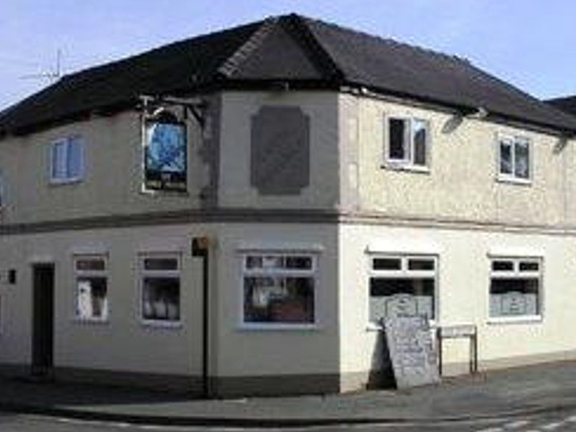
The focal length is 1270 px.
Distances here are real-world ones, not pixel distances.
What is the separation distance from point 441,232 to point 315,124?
385 cm

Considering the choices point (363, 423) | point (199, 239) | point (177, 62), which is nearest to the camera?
point (363, 423)

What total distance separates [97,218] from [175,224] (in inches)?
109

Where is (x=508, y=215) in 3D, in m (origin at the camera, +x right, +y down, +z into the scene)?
(4.71, -0.02, 27.04)

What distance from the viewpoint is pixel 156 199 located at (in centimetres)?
2385

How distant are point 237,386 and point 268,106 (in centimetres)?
501

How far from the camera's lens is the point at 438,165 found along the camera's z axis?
82.0ft

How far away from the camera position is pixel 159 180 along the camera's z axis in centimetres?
2230

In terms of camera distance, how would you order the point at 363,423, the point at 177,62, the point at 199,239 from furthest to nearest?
1. the point at 177,62
2. the point at 199,239
3. the point at 363,423

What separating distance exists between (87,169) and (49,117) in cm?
189

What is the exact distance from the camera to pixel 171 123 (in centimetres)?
2291

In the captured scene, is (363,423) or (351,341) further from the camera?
(351,341)

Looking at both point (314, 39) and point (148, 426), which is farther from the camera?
point (314, 39)

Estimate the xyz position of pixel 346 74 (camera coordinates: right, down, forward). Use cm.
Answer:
(106, -254, 2284)

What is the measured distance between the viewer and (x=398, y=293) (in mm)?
23967

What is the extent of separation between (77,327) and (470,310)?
26.2 feet

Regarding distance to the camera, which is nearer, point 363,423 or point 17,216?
point 363,423

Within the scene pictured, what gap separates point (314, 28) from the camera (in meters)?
25.7

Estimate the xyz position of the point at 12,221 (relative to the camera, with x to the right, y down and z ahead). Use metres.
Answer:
(-6.28, 0.13, 28.84)

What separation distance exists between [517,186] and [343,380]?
7.38 m

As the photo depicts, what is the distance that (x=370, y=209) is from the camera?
23326 mm

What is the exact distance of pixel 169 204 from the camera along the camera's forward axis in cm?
2353

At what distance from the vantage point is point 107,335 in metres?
24.9
